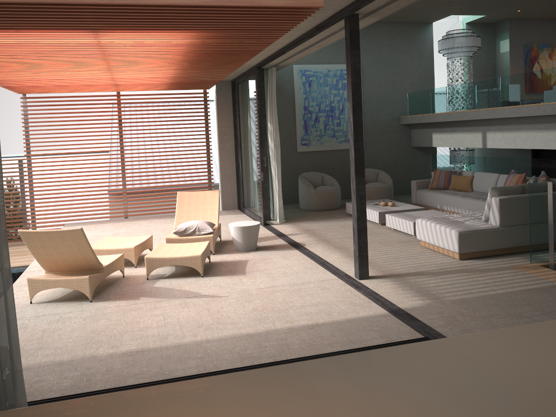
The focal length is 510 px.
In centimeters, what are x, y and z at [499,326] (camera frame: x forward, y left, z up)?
(437, -183, -97)

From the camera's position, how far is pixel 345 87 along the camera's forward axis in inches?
481

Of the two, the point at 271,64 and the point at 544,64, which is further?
the point at 544,64

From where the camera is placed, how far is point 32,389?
145 inches

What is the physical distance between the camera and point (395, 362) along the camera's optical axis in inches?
69.3

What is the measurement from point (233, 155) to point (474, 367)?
10.3 m

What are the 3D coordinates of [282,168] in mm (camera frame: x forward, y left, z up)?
(12104, -110, 943)

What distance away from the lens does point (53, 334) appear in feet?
15.4

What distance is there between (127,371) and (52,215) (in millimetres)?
12681

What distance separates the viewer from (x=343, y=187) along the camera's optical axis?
41.3 feet

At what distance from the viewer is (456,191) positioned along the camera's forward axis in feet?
32.7

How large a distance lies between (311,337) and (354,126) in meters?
2.40

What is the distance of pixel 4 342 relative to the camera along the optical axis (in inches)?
127

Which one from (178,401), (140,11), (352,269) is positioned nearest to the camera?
(178,401)

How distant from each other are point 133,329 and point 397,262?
3.34m

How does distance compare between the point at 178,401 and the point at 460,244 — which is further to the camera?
the point at 460,244

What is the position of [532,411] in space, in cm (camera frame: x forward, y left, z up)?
(144, -68, -54)

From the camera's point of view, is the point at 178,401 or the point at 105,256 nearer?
the point at 178,401

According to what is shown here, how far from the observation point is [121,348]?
4.32 meters

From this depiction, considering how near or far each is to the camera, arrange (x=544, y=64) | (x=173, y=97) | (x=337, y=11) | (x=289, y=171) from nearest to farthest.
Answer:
(x=337, y=11), (x=173, y=97), (x=289, y=171), (x=544, y=64)

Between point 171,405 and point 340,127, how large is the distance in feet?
36.8

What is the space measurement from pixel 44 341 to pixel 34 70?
435 centimetres

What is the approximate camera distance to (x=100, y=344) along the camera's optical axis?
4.43 m
